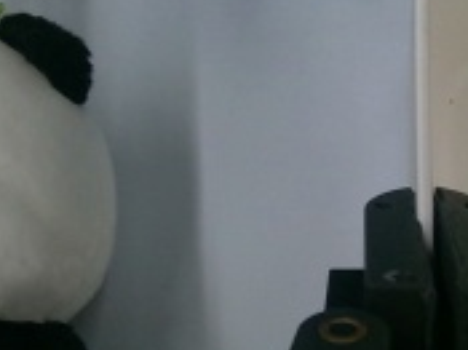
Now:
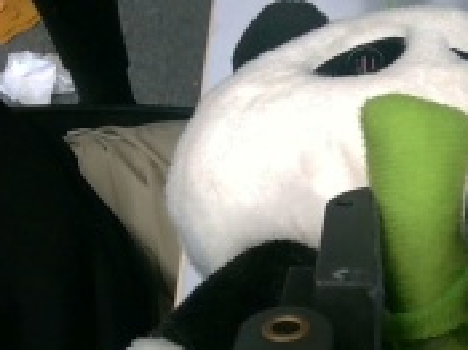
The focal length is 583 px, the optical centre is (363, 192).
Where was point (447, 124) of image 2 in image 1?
out of view
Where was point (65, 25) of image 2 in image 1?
out of view
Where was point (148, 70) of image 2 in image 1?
hidden
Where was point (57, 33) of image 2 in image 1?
out of view
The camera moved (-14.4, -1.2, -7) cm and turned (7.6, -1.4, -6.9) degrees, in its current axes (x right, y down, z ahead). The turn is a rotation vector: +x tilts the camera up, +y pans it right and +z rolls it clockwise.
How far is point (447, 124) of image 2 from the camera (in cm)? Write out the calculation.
In image 1: out of view, so can't triangulate
Depth by eye ~ 10.8 cm
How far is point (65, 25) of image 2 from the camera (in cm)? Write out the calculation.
In image 1: out of view, so can't triangulate
Depth by eye ~ 49.1 cm
